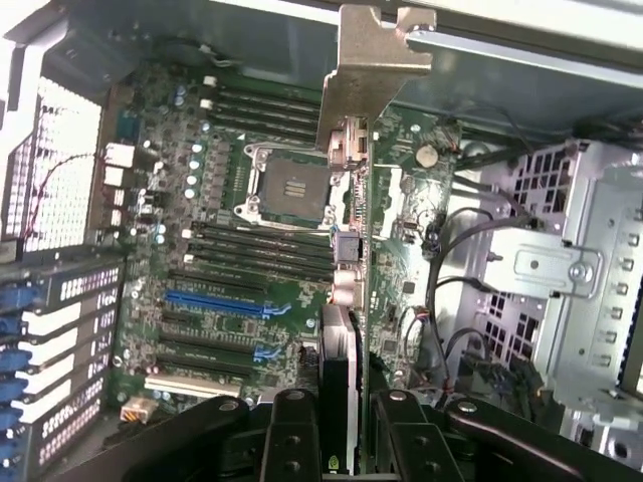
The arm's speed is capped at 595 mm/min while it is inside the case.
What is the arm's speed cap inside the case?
595 mm/min
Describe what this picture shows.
A black gripper holds a circuit card with a metal bracket upright over the inside of an open computer case.
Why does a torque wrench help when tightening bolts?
It lets you tighten a bolt to a set torque so it is neither too loose nor too tight.
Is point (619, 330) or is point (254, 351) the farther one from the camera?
point (254, 351)
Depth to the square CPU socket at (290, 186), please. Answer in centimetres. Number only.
36.2
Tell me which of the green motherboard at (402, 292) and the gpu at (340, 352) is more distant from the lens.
green motherboard
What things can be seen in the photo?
Motherboard, CPU socket, memory slots, expansion slots, cables, metal case, gripper, circuit card
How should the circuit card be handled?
Hold it by its edges or bracket and avoid touching the exposed components and contacts.
